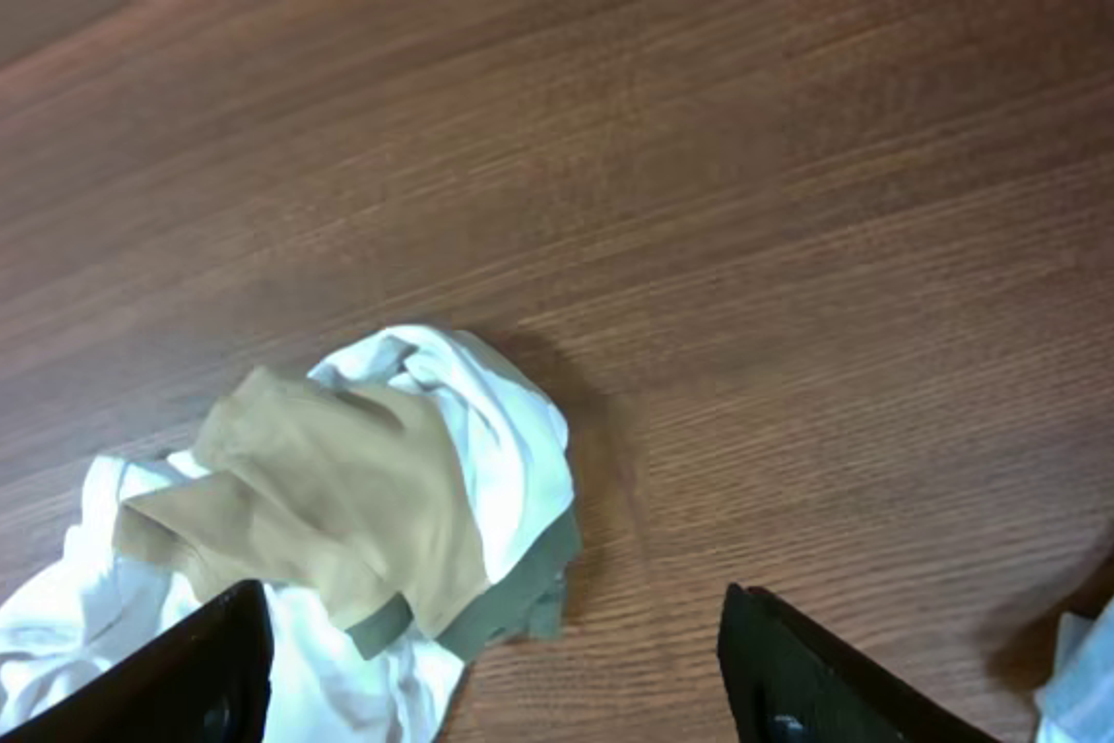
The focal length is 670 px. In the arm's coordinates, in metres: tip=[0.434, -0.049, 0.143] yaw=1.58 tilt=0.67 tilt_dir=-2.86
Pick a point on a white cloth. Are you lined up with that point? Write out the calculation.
White cloth: at (97, 601)
Going straight down, the gripper lands at: (600, 552)
Error right in the image ≈ -0.187 m
Error up in the image ≈ -0.020 m
Image right, in the arm's axes = (cos(yaw), sin(yaw)) = (cos(1.58), sin(1.58)) = (-0.009, 1.000)
Image up, in the arm's axes = (-sin(yaw), cos(yaw)) = (-1.000, -0.009)
Move = error right × image right + error up × image up = -0.187 × (-0.009, 1.000) + (-0.020) × (-1.000, -0.009) = (0.022, -0.187) m
New position = tip + move = (0.434, -0.049) + (0.022, -0.187) = (0.456, -0.236) m
Length of the move = √(0.022² + (-0.187)²) = 0.188 m
Lined up (within 0.02 m)? 0.188 ≥ 0.02, so no
